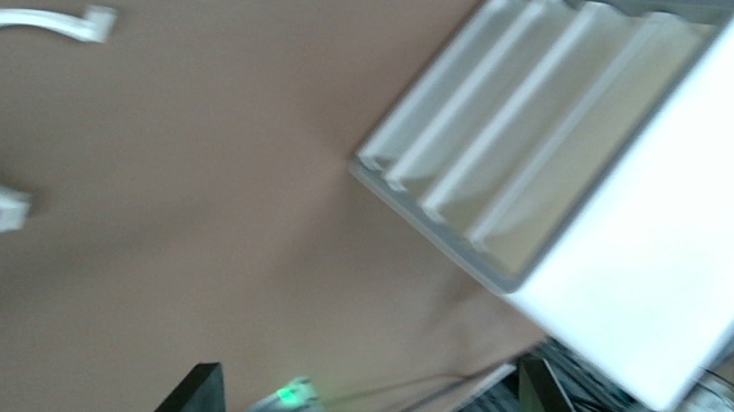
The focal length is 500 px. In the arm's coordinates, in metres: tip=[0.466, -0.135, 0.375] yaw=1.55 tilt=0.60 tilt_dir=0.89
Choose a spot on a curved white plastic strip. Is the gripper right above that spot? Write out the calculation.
Curved white plastic strip: pixel (93, 27)
Where the gripper would land: (200, 99)
Gap right in the image ~ -0.071 m
Gap up in the image ~ 0.074 m
Image right, in the arm's axes = (cos(yaw), sin(yaw)) = (cos(1.55), sin(1.55)) = (0.021, 1.000)
Image up, in the arm's axes = (-sin(yaw), cos(yaw)) = (-1.000, 0.021)
Move = gap right * image right + gap up * image up = -0.071 * (0.021, 1.000) + 0.074 * (-1.000, 0.021) = (-0.075, -0.069) m
Target = tip + move = (0.466, -0.135) + (-0.075, -0.069) = (0.391, -0.204) m
Distance to move = sqrt((-0.075)**2 + (-0.069)**2) = 0.102 m
Lined up (within 0.02 m)? 0.102 >= 0.02, so no
